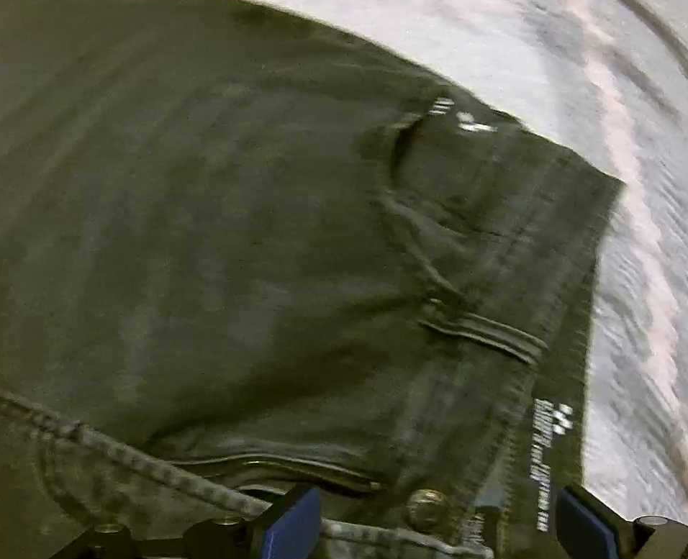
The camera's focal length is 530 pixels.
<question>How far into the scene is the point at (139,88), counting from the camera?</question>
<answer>25.8 cm.</answer>
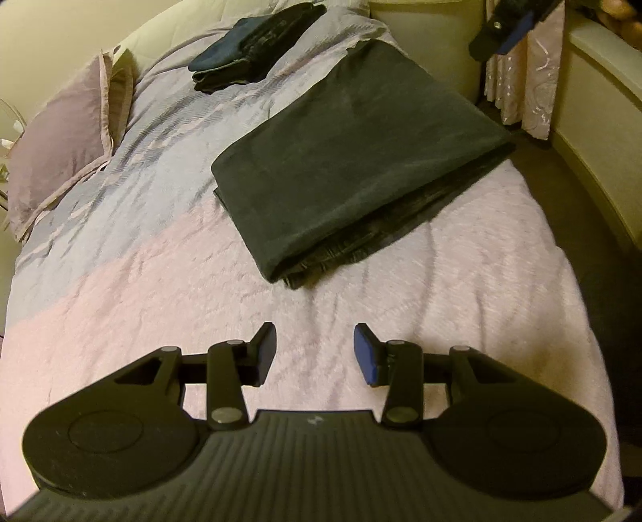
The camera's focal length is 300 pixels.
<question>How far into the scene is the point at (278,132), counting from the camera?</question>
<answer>31.4 cm.</answer>
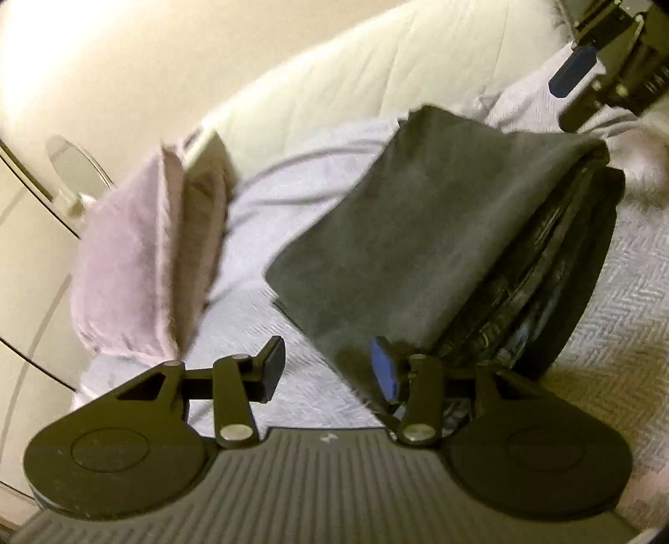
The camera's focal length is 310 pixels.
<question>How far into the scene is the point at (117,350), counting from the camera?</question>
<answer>55.1 cm.</answer>
